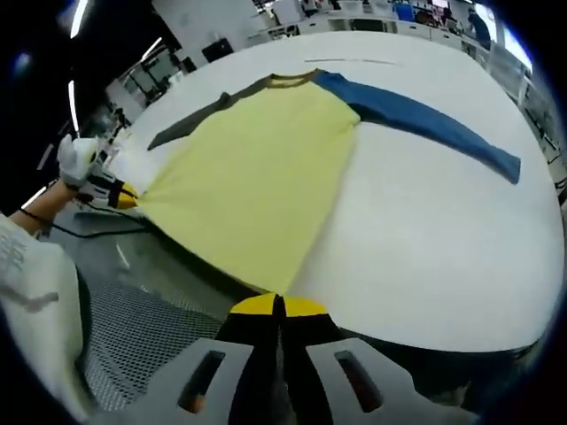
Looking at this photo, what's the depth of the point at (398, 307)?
12.1cm

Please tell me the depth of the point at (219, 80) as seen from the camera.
58.5cm

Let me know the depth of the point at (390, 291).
13.0cm

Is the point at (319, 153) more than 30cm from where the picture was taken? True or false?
false

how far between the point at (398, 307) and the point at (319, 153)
18.8cm

